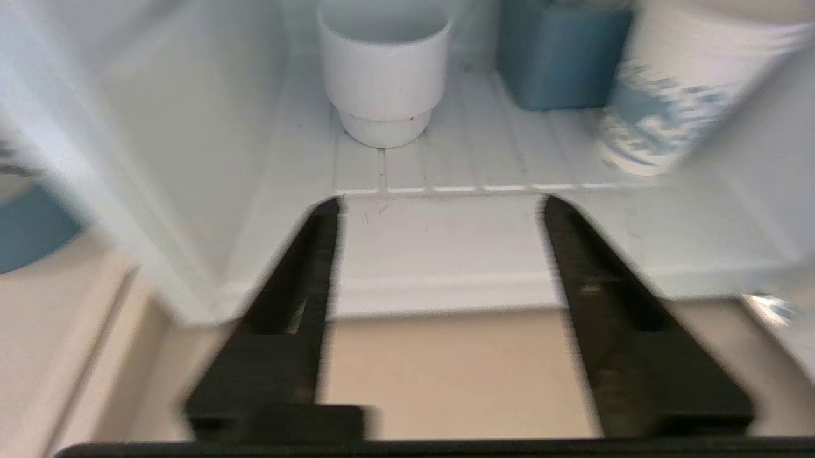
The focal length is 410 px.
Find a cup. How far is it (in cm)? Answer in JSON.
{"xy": [383, 73], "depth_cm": 23.8}
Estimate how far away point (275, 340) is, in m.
0.075
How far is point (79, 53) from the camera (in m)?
0.126
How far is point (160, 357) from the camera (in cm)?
23.5
